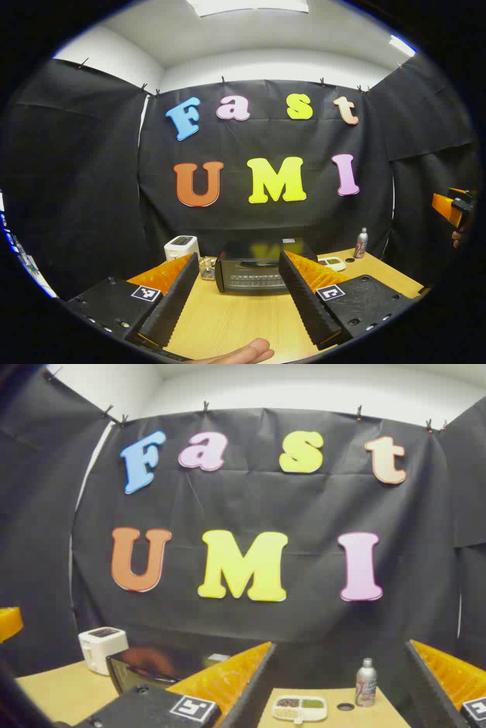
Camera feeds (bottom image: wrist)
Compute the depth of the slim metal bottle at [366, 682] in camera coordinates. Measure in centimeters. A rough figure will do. Estimated at 56 centimeters.
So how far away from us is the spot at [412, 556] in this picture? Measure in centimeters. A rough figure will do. Roughly 84 centimeters from the viewpoint.
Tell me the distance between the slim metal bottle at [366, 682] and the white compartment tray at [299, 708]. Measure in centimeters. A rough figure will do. Roughly 22 centimeters.
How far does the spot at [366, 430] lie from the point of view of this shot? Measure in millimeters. 1021 millimeters from the camera.
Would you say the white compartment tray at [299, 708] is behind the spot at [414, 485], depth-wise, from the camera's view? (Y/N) N
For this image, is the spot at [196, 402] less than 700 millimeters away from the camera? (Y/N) N
